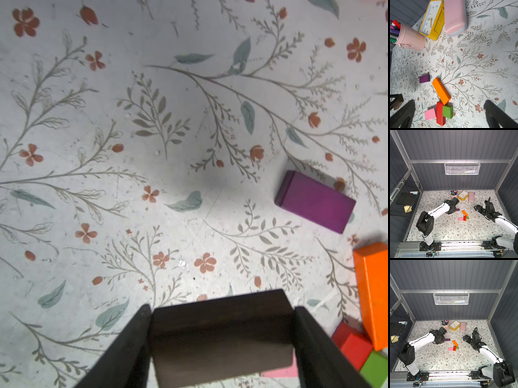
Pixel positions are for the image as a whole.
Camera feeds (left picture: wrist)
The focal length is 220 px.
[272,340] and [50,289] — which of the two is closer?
[272,340]

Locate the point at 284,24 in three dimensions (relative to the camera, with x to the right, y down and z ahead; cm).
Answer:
(6.9, -11.9, 15.4)

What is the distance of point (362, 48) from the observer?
0.507 feet

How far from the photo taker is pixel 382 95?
159 millimetres

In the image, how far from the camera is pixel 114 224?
0.177 meters

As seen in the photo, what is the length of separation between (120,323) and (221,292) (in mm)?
85

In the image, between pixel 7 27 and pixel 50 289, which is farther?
pixel 50 289

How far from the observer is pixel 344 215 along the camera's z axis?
158 mm

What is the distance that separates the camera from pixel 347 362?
0.058 m

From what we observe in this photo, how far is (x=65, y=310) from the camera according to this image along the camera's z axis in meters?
0.187

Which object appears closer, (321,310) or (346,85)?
(346,85)

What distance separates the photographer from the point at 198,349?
0.290 feet

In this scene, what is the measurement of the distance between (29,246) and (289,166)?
0.205m

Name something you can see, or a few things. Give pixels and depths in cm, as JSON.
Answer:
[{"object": "dark brown block", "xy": [222, 335], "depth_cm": 8.7}]

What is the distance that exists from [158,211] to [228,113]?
0.089 m

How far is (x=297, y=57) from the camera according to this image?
0.515 ft

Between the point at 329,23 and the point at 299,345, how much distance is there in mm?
203

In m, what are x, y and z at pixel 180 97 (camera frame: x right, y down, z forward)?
(-0.009, -0.066, 0.163)
